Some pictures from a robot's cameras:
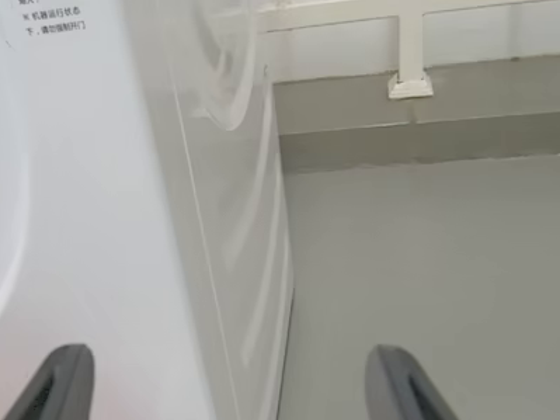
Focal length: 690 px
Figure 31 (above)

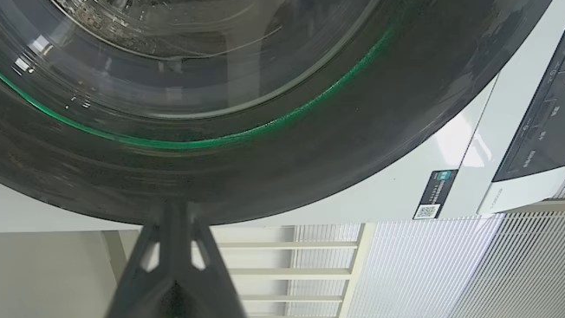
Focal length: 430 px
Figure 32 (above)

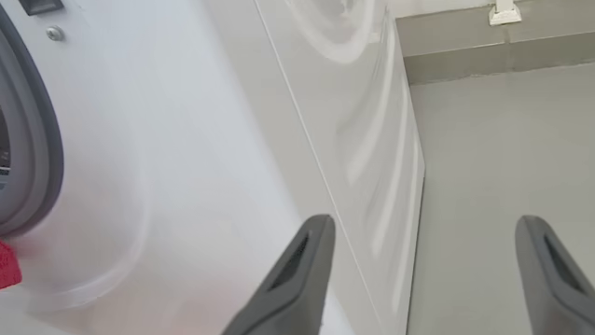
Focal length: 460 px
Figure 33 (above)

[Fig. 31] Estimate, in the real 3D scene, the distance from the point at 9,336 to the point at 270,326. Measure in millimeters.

293 mm.

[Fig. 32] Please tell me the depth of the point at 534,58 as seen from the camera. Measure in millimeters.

359 mm.

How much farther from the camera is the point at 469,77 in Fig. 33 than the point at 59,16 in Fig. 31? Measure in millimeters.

655 mm.

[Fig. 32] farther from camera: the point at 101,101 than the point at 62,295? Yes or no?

No.

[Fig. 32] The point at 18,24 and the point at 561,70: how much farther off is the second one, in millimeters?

88 mm.

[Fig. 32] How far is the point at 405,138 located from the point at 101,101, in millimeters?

227 mm.

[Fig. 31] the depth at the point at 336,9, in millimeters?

1155 mm.

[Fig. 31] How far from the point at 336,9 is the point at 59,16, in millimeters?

896 mm.

